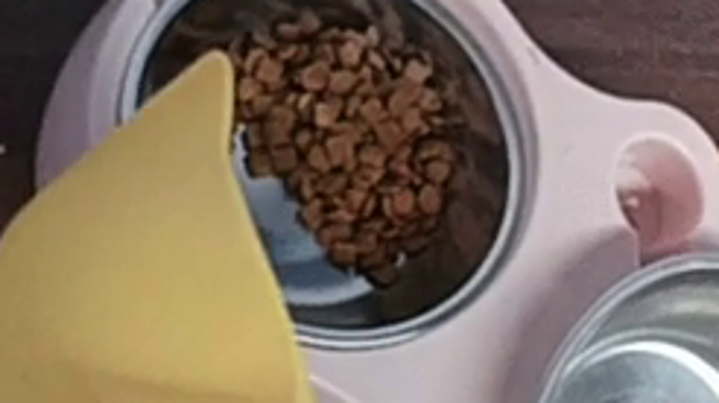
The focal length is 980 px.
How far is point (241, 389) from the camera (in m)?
0.113
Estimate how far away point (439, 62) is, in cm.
29.7
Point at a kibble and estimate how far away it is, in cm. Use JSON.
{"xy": [349, 118], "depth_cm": 29.6}
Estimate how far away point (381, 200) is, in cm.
29.6
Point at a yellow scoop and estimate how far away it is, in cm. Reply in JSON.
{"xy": [141, 381], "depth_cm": 11.6}
